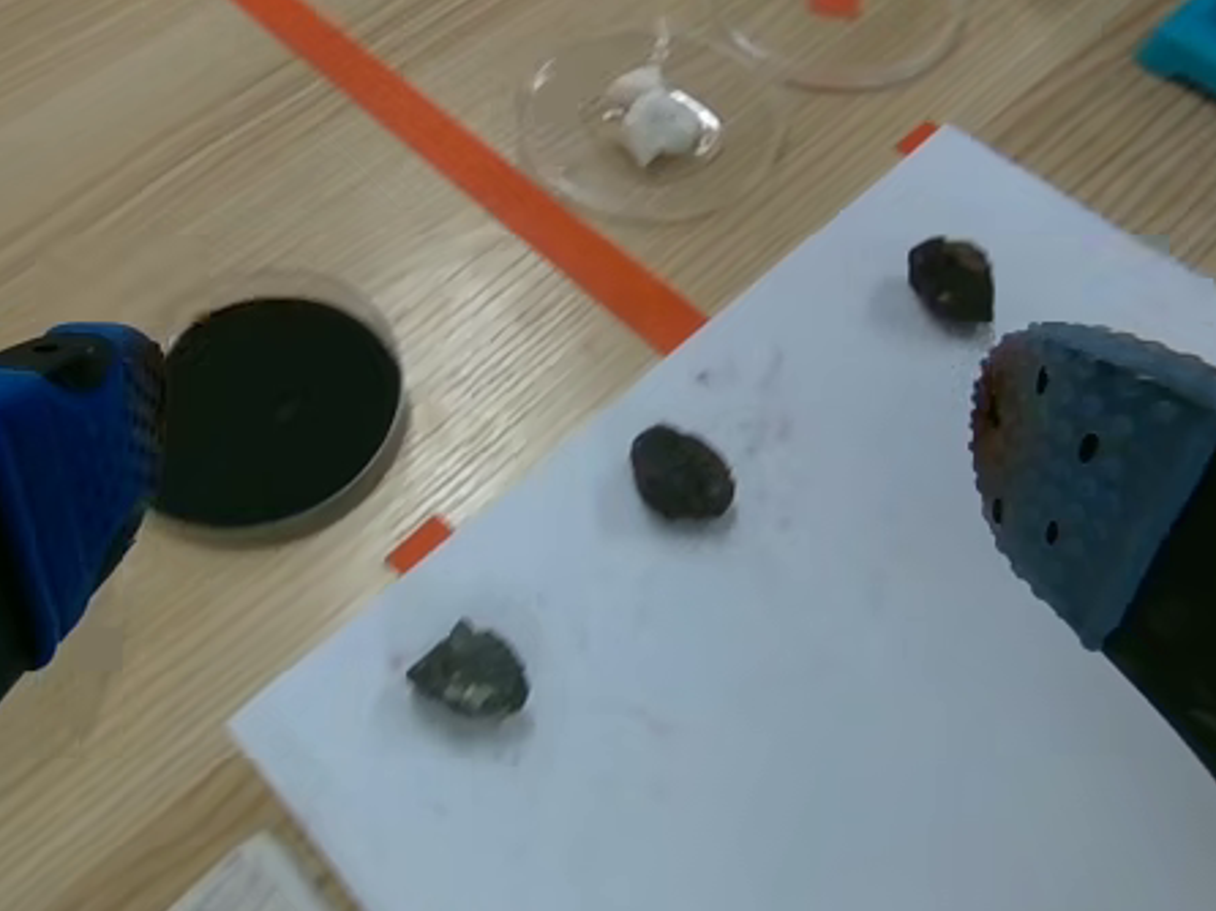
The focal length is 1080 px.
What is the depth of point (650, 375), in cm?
31.6
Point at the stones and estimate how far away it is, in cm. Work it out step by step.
Pixel: (682, 473)
Edge pixels: (631, 473), (732, 473)
Apparent size = 732 - 631 = 101 px
Actual size ≈ 2.6 cm
Distance from the camera = focal length · actual size / apparent size = 1080 · 2.6 / 101 = 27.8 cm
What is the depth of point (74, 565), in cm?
9.8
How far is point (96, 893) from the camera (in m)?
0.247
